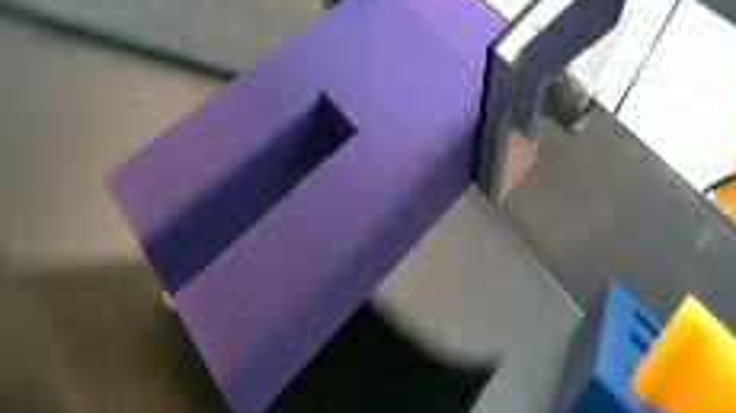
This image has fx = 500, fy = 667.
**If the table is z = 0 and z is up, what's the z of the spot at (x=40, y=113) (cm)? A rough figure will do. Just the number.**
0

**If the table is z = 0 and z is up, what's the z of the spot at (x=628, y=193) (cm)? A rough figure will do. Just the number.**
10

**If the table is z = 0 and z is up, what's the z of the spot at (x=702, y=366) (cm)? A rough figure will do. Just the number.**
8

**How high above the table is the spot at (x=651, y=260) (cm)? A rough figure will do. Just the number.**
7

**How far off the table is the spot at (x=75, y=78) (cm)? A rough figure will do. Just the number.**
0

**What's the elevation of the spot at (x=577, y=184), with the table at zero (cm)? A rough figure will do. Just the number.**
8

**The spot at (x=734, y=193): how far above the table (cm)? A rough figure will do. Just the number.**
16

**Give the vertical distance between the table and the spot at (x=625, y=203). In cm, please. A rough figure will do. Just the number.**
9

